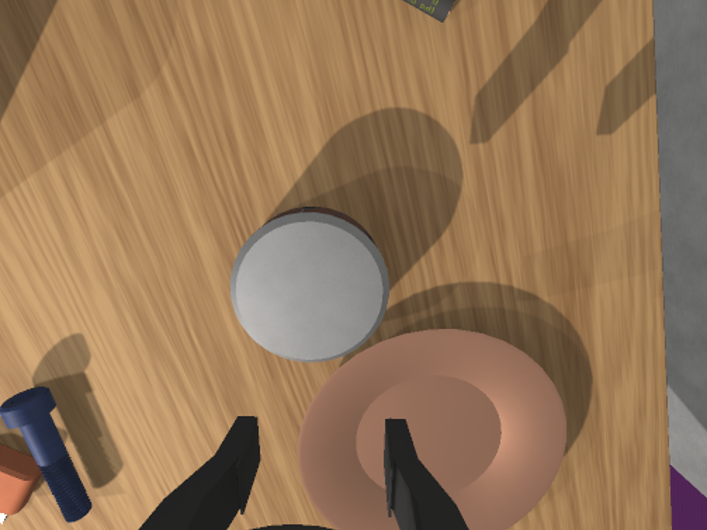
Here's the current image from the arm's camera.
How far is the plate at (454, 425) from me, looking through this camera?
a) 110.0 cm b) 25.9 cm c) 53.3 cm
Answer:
b) 25.9 cm
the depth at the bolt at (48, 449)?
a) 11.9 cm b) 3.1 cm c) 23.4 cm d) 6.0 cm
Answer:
c) 23.4 cm
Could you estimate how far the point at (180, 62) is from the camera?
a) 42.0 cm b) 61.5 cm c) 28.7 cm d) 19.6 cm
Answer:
d) 19.6 cm
